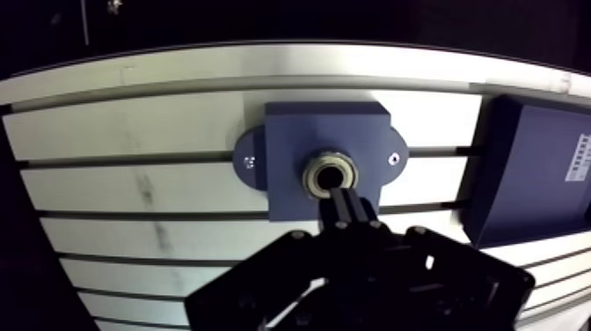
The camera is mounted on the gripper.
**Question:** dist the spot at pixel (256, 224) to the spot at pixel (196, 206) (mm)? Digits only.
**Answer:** 48

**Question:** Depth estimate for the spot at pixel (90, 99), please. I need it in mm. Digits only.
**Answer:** 208

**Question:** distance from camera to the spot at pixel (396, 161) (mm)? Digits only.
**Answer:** 222

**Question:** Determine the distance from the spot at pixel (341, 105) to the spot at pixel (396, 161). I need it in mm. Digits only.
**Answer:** 56

